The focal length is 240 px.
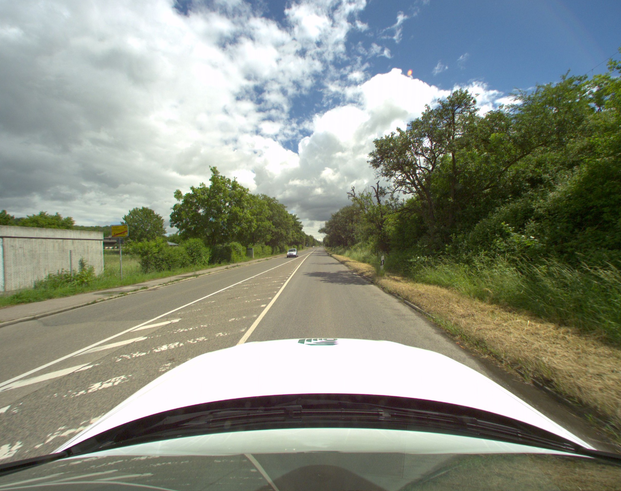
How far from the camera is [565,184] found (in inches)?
277

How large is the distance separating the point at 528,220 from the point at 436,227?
5306mm

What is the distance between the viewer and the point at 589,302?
410cm

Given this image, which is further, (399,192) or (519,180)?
(399,192)

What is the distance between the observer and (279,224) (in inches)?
2299

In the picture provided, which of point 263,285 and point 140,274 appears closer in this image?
point 263,285

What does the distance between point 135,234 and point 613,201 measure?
8296cm

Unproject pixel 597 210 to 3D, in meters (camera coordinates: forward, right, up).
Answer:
(6.00, 7.27, 0.86)

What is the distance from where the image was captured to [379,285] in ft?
30.6

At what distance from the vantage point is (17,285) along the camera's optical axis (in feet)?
39.9

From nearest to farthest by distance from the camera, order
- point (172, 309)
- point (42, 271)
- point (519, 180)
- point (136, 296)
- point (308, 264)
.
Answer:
point (172, 309) < point (136, 296) < point (519, 180) < point (42, 271) < point (308, 264)

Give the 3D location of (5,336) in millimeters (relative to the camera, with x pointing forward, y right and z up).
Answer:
(5113, -6322, -1855)

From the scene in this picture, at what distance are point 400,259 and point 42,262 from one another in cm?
1968

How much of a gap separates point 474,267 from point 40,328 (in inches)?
490

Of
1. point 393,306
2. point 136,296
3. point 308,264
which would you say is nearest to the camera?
point 393,306

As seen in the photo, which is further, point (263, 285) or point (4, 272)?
point (4, 272)

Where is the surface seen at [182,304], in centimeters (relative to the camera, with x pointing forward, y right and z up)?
(706, -369, -167)

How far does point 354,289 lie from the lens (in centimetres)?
881

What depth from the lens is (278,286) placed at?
31.4 ft

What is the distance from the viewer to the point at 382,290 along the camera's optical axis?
8.50 meters

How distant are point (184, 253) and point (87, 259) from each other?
6.09 m

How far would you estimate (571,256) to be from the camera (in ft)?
19.5

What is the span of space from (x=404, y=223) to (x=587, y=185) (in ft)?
38.0
